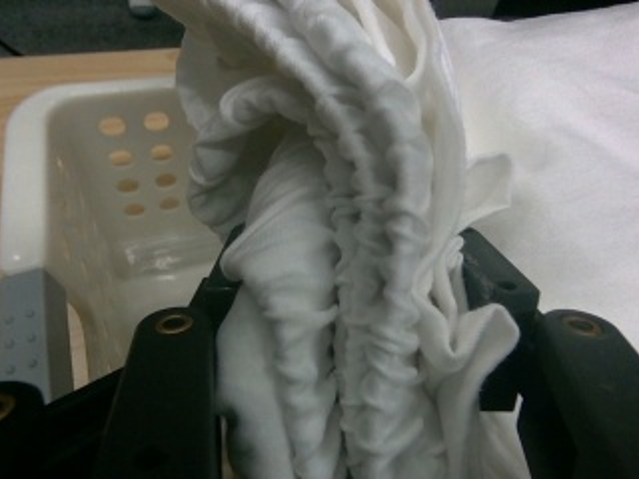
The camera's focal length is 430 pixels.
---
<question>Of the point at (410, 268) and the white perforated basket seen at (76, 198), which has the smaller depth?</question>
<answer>point at (410, 268)</answer>
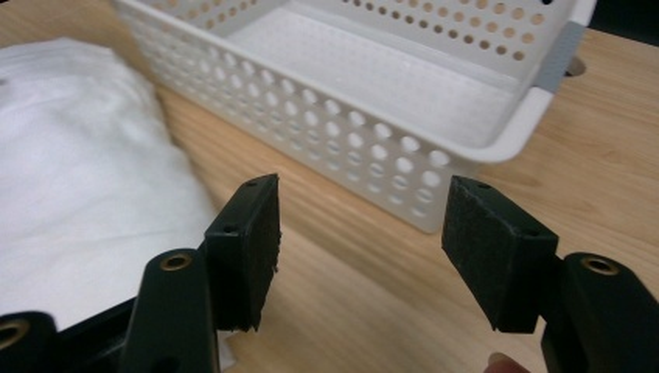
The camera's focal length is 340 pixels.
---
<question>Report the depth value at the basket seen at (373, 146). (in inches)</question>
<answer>6.8</answer>
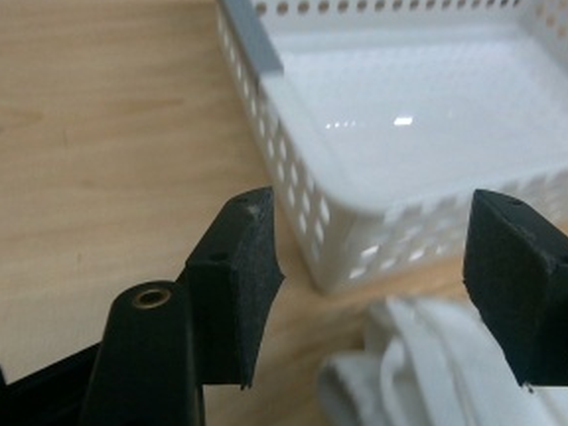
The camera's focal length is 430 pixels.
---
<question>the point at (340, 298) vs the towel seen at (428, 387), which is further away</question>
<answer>point at (340, 298)</answer>
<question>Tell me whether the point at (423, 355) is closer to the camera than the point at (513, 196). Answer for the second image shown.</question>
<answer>yep</answer>
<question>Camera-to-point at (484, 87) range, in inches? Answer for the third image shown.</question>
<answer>11.5</answer>
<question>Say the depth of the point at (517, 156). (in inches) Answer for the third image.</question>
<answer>10.1</answer>
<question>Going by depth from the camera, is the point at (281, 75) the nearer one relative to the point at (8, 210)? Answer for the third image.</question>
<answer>yep</answer>
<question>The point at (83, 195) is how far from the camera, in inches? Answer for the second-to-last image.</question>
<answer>6.4</answer>
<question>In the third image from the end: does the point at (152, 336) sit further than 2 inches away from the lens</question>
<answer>yep</answer>
